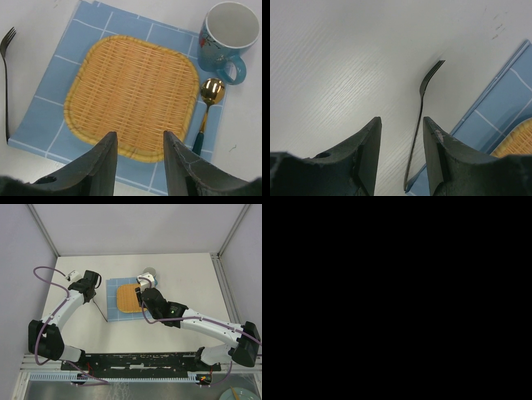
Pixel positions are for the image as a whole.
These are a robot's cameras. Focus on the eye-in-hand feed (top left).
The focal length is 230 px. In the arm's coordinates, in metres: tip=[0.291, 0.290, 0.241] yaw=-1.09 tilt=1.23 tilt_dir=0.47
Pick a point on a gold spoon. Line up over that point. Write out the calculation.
Gold spoon: at (208, 101)
Spot straight below the gripper: (135, 169)
Gap right in the image ≈ 0.124 m
Gap up in the image ≈ 0.114 m
Image right, in the arm's axes = (cos(yaw), sin(yaw)) = (cos(-1.09), sin(-1.09)) = (0.462, -0.887)
Image up, in the arm's axes = (-sin(yaw), cos(yaw)) = (0.887, 0.462)
Move = gap right · image right + gap up · image up = 0.124 · (0.462, -0.887) + 0.114 · (0.887, 0.462) = (0.158, -0.057) m
New position = tip + move = (0.291, 0.290) + (0.158, -0.057) = (0.449, 0.233) m
Length of the move = √(0.158² + (-0.057)²) = 0.168 m
Lined up before moving (within 0.02 m)? 0.168 ≥ 0.02, so no
